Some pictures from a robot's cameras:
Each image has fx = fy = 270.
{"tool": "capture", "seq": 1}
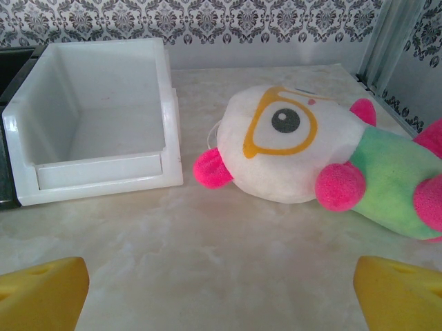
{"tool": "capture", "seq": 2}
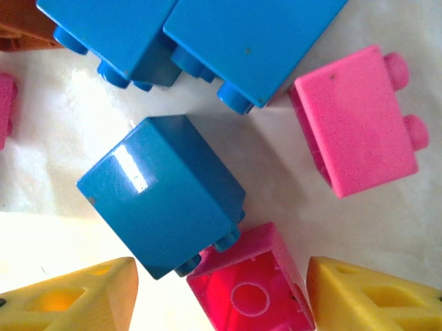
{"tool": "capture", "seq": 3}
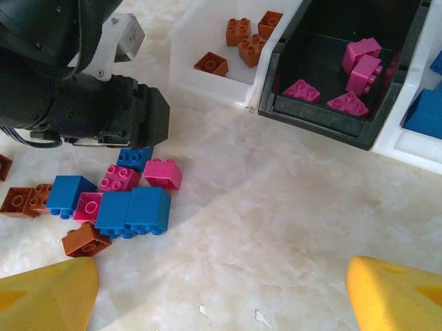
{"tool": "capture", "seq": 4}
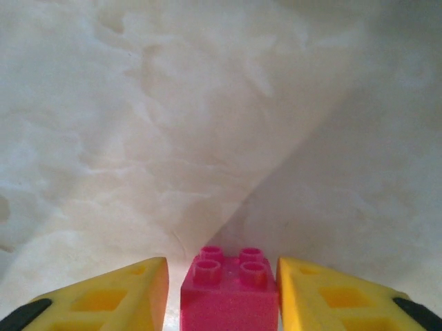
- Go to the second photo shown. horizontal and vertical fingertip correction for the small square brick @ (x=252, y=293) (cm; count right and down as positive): (+1, +0)
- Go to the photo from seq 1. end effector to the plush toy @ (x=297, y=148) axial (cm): 11
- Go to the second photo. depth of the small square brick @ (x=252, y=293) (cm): 9
